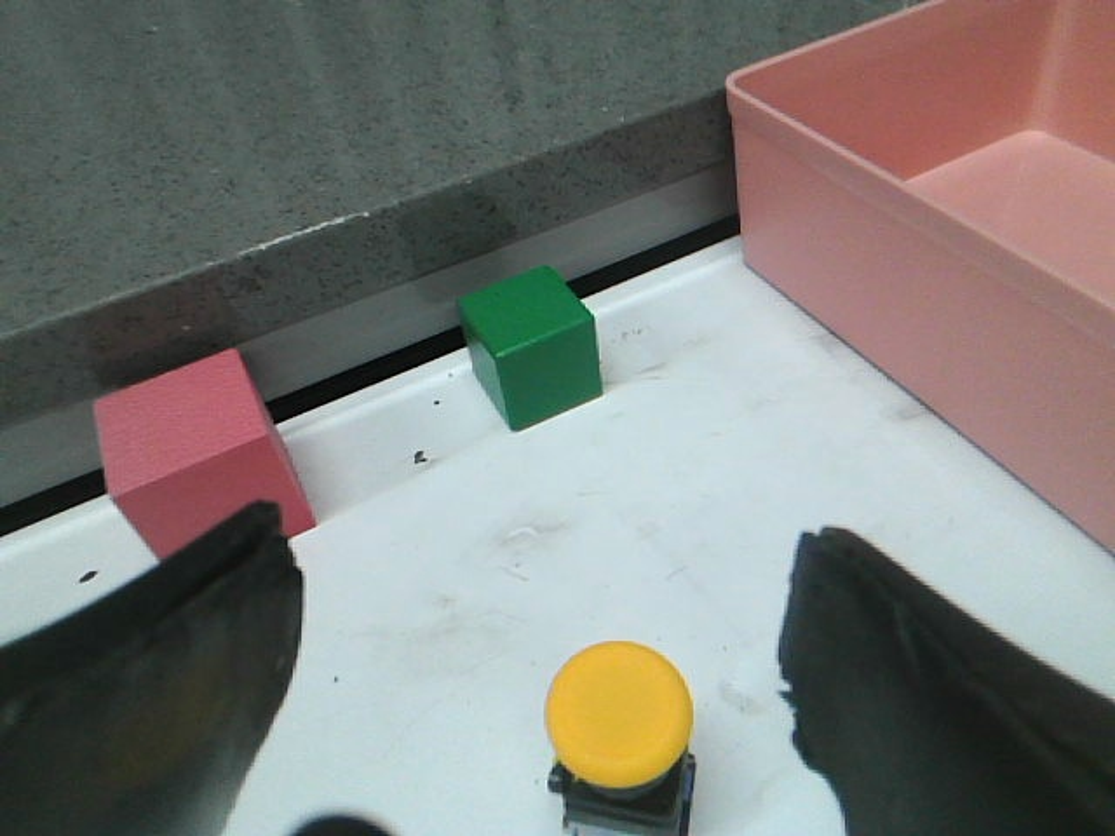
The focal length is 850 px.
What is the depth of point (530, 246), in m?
0.42
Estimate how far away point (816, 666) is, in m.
0.10
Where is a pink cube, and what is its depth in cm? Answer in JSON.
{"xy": [192, 444], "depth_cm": 32.4}
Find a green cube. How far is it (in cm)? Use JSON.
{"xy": [528, 330], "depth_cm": 37.0}
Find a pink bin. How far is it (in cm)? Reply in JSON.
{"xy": [927, 148], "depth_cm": 48.8}
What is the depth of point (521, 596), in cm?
33.2
